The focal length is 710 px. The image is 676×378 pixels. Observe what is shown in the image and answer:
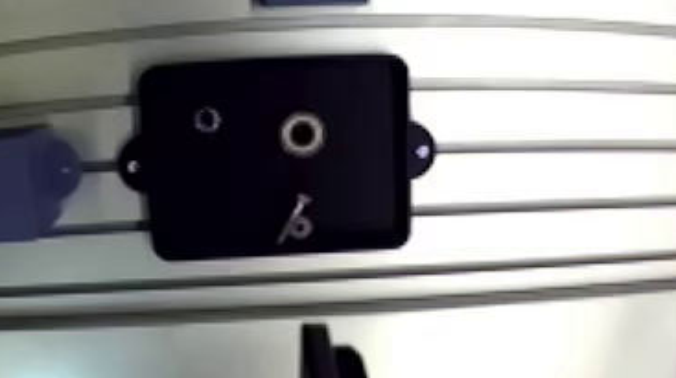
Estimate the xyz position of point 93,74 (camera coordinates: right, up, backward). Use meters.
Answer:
(-0.185, 0.090, -0.513)

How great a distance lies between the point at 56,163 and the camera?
0.505 m

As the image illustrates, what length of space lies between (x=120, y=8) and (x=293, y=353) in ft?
1.005

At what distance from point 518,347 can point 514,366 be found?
18 mm

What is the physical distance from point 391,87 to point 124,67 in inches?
7.97

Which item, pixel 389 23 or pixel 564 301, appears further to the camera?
pixel 564 301

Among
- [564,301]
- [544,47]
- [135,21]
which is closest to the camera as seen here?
[135,21]

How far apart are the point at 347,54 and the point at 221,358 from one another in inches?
10.36

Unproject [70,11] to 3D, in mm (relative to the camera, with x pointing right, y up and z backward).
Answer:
(-199, 138, -499)

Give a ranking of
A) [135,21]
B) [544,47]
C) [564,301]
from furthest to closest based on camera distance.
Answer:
[564,301], [544,47], [135,21]

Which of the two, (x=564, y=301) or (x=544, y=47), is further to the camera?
(x=564, y=301)

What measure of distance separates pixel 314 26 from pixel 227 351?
10.52 inches

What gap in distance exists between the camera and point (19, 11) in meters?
0.493

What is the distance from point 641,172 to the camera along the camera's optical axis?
1.904ft

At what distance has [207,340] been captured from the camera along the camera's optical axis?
0.557m

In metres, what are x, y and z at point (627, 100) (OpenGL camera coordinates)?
(0.248, 0.079, -0.565)

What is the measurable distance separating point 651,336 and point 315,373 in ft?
1.852

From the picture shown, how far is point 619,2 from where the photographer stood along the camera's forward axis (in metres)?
0.545

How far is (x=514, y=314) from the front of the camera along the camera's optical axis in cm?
58.5

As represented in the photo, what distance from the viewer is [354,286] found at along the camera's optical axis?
1.864 feet

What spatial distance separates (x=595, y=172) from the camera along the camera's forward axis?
575 mm

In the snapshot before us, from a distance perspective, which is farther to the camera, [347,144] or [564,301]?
[564,301]

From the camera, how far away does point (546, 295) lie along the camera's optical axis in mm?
590
